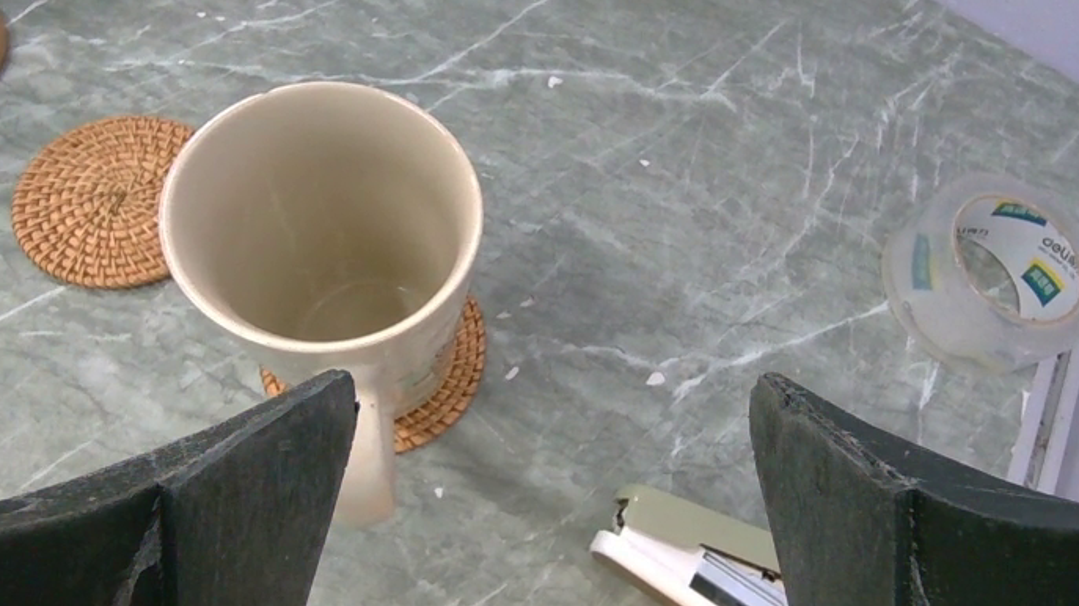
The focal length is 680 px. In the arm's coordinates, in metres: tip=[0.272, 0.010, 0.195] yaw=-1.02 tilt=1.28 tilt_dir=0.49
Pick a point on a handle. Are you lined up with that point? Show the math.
Handle: pixel (363, 507)
Spot straight below the gripper: (496, 500)
Offset right in the image ≈ -0.047 m
Offset up in the image ≈ -0.017 m
Image right, in the arm's axes = (cos(yaw), sin(yaw)) = (cos(-1.02), sin(-1.02)) = (0.523, -0.852)
Image up, in the arm's axes = (-sin(yaw), cos(yaw)) = (0.852, 0.523)
Move = offset right × image right + offset up × image up = -0.047 × (0.523, -0.852) + (-0.017) × (0.852, 0.523) = (-0.039, 0.031) m
Goal = tip + move = (0.272, 0.010) + (-0.039, 0.031) = (0.233, 0.041) m
Length of the move = √((-0.039)² + 0.031²) = 0.050 m
Lined up (within 0.02 m)? 0.050 ≥ 0.02, so no
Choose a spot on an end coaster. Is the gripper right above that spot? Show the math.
End coaster: pixel (91, 181)
Spot straight below the gripper: (496, 500)
Offset right in the image ≈ -0.210 m
Offset up in the image ≈ 0.149 m
Image right, in the arm's axes = (cos(yaw), sin(yaw)) = (cos(-1.02), sin(-1.02)) = (0.523, -0.852)
Image up, in the arm's axes = (-sin(yaw), cos(yaw)) = (0.852, 0.523)
Move = offset right × image right + offset up × image up = -0.210 × (0.523, -0.852) + 0.149 × (0.852, 0.523) = (0.017, 0.257) m
Goal = tip + move = (0.272, 0.010) + (0.017, 0.257) = (0.289, 0.267) m
Length of the move = √(0.017² + 0.257²) = 0.258 m
Lined up (within 0.02 m)? 0.258 ≥ 0.02, so no
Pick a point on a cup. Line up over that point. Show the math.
Cup: pixel (322, 193)
Spot straight below the gripper: (496, 500)
Offset right in the image ≈ -0.076 m
Offset up in the image ≈ 0.100 m
Image right, in the arm's axes = (cos(yaw), sin(yaw)) = (cos(-1.02), sin(-1.02)) = (0.523, -0.852)
Image up, in the arm's axes = (-sin(yaw), cos(yaw)) = (0.852, 0.523)
Move = offset right × image right + offset up × image up = -0.076 × (0.523, -0.852) + 0.100 × (0.852, 0.523) = (0.045, 0.117) m
Goal = tip + move = (0.272, 0.010) + (0.045, 0.117) = (0.317, 0.127) m
Length of the move = √(0.045² + 0.117²) = 0.125 m
Lined up before the move (within 0.02 m)? 0.125 ≥ 0.02, so no
